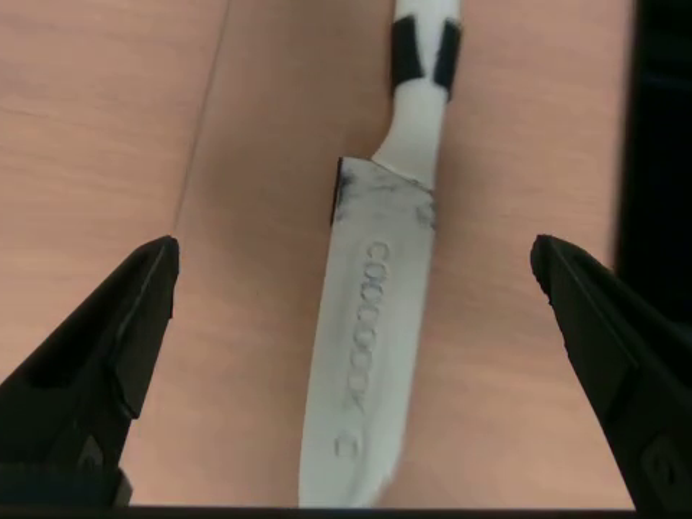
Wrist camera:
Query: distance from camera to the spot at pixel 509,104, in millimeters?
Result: 236 mm
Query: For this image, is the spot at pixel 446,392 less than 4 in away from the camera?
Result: no
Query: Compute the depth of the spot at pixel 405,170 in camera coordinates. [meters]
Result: 0.206 m
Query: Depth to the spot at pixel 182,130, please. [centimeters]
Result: 22.0 cm
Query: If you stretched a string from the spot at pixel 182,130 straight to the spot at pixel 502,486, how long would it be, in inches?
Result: 8.3 in
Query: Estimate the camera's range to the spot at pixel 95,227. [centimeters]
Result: 20.5 cm
